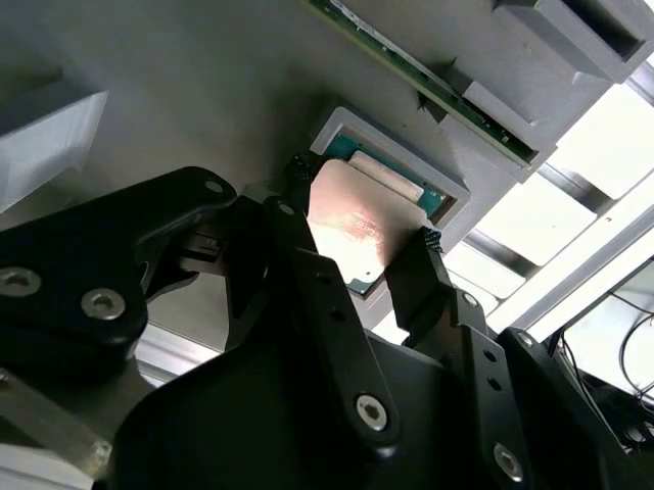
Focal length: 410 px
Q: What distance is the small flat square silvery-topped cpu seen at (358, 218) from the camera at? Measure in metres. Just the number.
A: 0.142
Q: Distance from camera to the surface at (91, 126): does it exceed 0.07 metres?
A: Yes
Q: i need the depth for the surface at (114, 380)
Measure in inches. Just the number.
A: 2.5
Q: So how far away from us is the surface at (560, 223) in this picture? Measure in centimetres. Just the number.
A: 17.0
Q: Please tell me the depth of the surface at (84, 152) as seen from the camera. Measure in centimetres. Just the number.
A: 14.7
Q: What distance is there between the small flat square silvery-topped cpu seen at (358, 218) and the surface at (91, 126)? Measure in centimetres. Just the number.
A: 9.9
